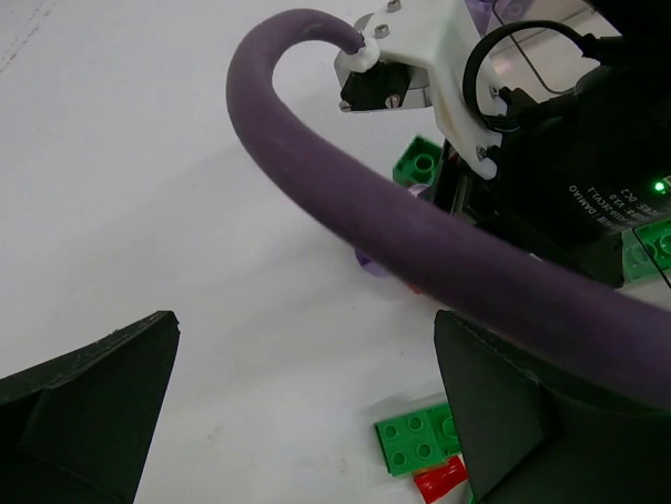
Q: Give the distance from the end effector fingertips to the green brick located at (x=418, y=441). Measure in m. Roughly is fine.
A: 0.15
